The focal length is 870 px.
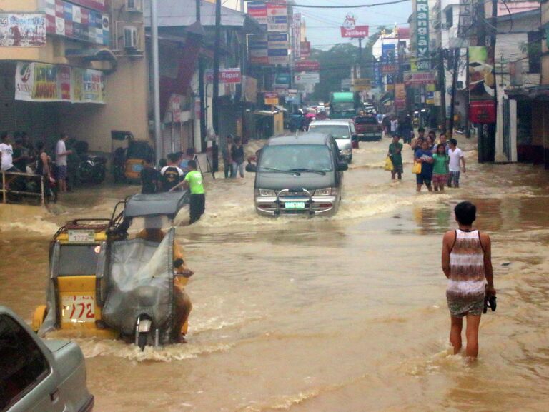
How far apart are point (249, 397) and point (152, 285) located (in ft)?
4.88

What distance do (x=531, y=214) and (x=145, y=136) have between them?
13.7 metres

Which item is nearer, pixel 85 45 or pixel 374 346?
pixel 374 346

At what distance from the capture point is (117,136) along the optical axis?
27156 millimetres

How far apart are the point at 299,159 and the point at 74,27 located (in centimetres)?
879

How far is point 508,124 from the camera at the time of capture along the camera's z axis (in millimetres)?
33469

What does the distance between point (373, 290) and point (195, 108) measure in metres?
27.1

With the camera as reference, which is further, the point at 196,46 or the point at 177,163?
the point at 196,46

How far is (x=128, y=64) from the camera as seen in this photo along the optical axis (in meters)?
27.8

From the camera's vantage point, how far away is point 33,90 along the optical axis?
2105cm

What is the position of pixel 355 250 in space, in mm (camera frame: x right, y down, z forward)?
(1348, 736, 14398)

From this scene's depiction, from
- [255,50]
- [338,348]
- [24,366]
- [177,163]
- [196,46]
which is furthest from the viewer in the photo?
[255,50]

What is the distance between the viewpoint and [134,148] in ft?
87.4

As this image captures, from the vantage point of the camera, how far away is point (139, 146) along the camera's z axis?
26.6 metres

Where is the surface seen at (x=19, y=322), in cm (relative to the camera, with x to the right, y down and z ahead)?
(-130, 59, 441)

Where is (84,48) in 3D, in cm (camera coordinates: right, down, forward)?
(-543, -450, 2480)

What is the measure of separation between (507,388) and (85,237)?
3.92 metres

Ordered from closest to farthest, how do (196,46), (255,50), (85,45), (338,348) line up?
(338,348) < (85,45) < (196,46) < (255,50)

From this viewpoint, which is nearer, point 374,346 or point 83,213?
point 374,346

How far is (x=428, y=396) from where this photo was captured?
688cm

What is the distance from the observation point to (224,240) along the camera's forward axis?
1588 cm

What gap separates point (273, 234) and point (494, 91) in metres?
16.9

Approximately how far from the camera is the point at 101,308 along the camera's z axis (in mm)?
7992
